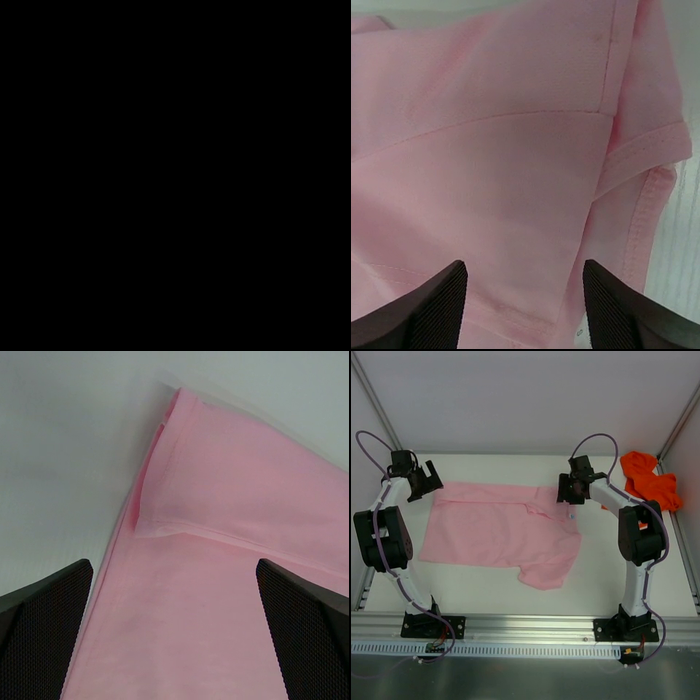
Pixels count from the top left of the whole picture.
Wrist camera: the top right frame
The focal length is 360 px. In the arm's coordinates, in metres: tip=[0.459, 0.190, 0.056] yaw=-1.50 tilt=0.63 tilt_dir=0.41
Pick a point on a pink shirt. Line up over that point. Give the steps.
Pink shirt: pixel (462, 138)
Going straight down, the gripper lands at: (540, 241)
Error right in the picture ~ -0.037 m
Error up in the picture ~ 0.051 m
Picture right, in the arm's axes = (cos(yaw), sin(yaw)) = (cos(-1.50), sin(-1.50)) = (0.071, -0.997)
Picture up, in the arm's axes = (-sin(yaw), cos(yaw)) = (0.997, 0.071)
Move = error right * picture right + error up * picture up = -0.037 * (0.071, -0.997) + 0.051 * (0.997, 0.071) = (0.048, 0.041) m
Goal = tip + move = (0.459, 0.190) + (0.048, 0.041) = (0.507, 0.231) m
Length of the move = sqrt(0.048**2 + 0.041**2) = 0.063 m
Lined up to begin with (within 0.02 m)? 0.063 >= 0.02, so no
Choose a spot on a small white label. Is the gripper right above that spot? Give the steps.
Small white label: pixel (580, 336)
Going straight down, the gripper lands at: (540, 241)
Error right in the picture ~ 0.022 m
Error up in the picture ~ -0.055 m
Picture right, in the arm's axes = (cos(yaw), sin(yaw)) = (cos(-1.50), sin(-1.50)) = (0.071, -0.997)
Picture up, in the arm's axes = (-sin(yaw), cos(yaw)) = (0.997, 0.071)
Move = error right * picture right + error up * picture up = 0.022 * (0.071, -0.997) + (-0.055) * (0.997, 0.071) = (-0.053, -0.026) m
Goal = tip + move = (0.459, 0.190) + (-0.053, -0.026) = (0.406, 0.164) m
Length of the move = sqrt((-0.053)**2 + (-0.026)**2) = 0.059 m
Lined up (within 0.02 m)? 0.059 >= 0.02, so no
